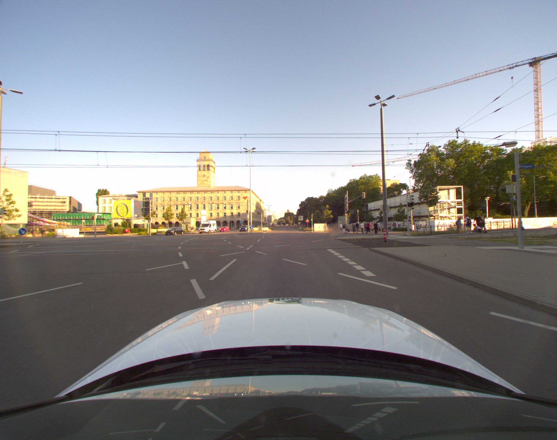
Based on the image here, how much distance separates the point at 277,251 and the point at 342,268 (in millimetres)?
4572

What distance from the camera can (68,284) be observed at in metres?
5.38

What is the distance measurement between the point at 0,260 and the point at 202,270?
1039 centimetres

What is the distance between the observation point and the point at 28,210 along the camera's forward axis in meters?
44.2

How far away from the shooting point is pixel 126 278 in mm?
5930

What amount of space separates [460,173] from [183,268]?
205ft

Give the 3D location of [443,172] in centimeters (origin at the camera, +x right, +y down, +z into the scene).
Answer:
(3784, -1071, 4906)

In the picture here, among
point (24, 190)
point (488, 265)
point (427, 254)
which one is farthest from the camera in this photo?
point (24, 190)

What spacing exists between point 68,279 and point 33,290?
931 mm

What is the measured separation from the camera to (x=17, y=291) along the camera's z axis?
16.1 ft

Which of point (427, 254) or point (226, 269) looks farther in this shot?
point (427, 254)

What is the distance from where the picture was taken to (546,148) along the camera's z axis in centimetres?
4074

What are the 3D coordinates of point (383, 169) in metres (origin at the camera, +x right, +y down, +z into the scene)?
(10.78, -5.15, 22.15)

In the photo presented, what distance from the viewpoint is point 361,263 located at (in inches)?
282

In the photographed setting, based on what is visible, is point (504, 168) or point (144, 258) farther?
point (504, 168)

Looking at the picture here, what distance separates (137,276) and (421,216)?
5197 cm

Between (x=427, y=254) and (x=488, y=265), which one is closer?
(x=488, y=265)

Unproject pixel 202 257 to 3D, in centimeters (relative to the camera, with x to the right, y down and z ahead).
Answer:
(-354, 169, 923)

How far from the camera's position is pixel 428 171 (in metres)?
55.7

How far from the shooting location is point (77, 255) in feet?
34.4

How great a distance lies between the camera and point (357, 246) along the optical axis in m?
12.5

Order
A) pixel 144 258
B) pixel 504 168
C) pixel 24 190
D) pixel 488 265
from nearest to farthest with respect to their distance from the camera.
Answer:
pixel 488 265
pixel 144 258
pixel 24 190
pixel 504 168

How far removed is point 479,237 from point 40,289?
2558 centimetres
